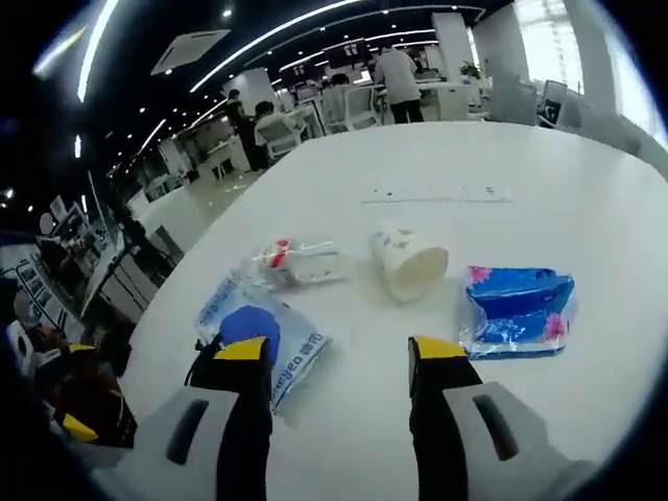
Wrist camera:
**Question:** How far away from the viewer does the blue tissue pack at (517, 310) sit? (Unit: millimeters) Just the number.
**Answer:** 157

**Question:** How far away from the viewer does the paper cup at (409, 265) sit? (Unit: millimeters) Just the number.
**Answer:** 207

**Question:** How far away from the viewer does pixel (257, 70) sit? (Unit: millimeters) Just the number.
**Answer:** 4053

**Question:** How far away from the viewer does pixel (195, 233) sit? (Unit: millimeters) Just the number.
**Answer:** 1735

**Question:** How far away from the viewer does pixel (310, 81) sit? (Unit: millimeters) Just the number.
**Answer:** 2672

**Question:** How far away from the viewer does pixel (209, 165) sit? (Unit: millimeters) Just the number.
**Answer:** 4496

